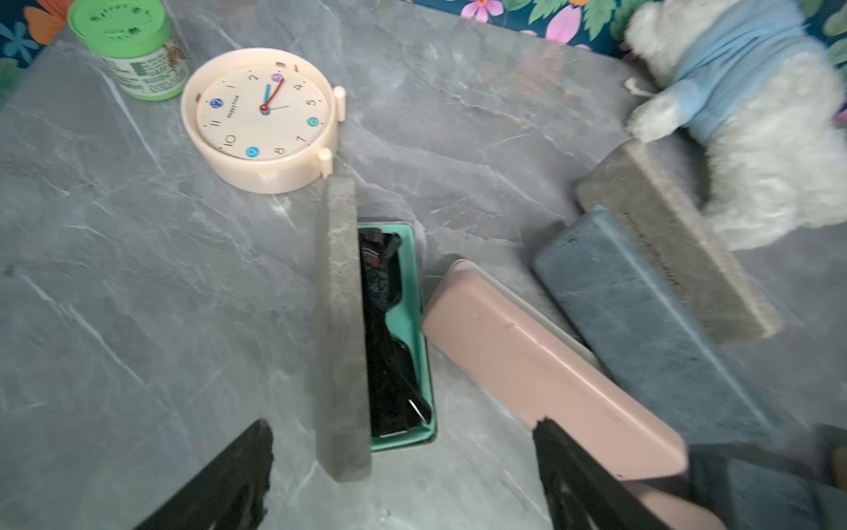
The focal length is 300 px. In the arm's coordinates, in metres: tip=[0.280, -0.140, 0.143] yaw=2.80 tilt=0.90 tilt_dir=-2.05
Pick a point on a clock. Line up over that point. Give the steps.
Clock: pixel (264, 119)
Spot straight below the gripper: (382, 418)
Gap right in the image ≈ -0.111 m
Gap up in the image ≈ 0.220 m
Image right, in the arm's axes = (cos(yaw), sin(yaw)) = (cos(2.80), sin(2.80)) = (-0.942, 0.335)
Image up, in the arm's axes = (-sin(yaw), cos(yaw)) = (-0.335, -0.942)
Move = gap right × image right + gap up × image up = -0.111 × (-0.942, 0.335) + 0.220 × (-0.335, -0.942) = (0.031, -0.244) m
New position = tip + move = (0.280, -0.140) + (0.031, -0.244) = (0.311, -0.384) m
Length of the move = √(0.031² + (-0.244)²) = 0.246 m
Lined up before moving (within 0.02 m)? 0.246 ≥ 0.02, so no
